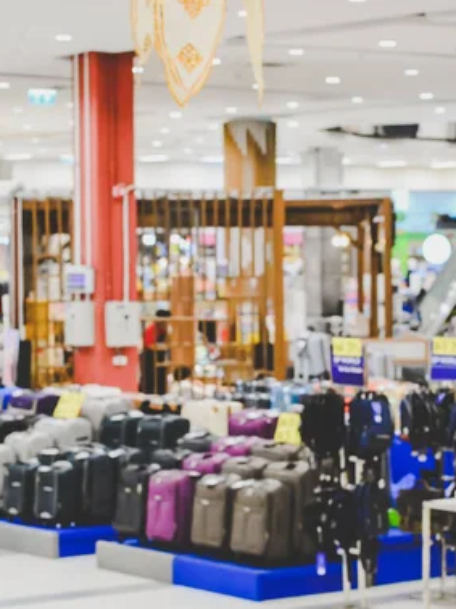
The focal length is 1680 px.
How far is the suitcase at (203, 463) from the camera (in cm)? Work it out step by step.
Edge pixels: (184, 459), (229, 458)
Real span: about 27.9 cm
Span in pixels = sqrt((229 - 184)^2 + (459 - 458)^2) = 45 px
Distance from the camera = focal length * real span / span in pixels = 1680 * 27.9 / 45 = 1041.6 cm
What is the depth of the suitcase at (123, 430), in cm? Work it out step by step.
Edge pixels: (98, 430), (138, 430)
Real span: about 28.0 cm
Span in pixels = 138 - 98 = 40 px
Distance from the camera = focal length * real span / span in pixels = 1680 * 28.0 / 40 = 1176.0 cm
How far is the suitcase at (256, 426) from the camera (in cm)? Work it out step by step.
Edge pixels: (228, 420), (276, 425)
Real span: about 32.4 cm
Span in pixels = sqrt((276 - 228)^2 + (425 - 420)^2) = 48 px
Distance from the camera = focal length * real span / span in pixels = 1680 * 32.4 / 48 = 1134.0 cm
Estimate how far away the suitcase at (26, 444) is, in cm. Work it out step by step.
Edge pixels: (4, 443), (54, 442)
Real span: about 35.5 cm
Span in pixels = sqrt((54 - 4)^2 + (443 - 442)^2) = 50 px
Distance from the camera = focal length * real span / span in pixels = 1680 * 35.5 / 50 = 1192.8 cm
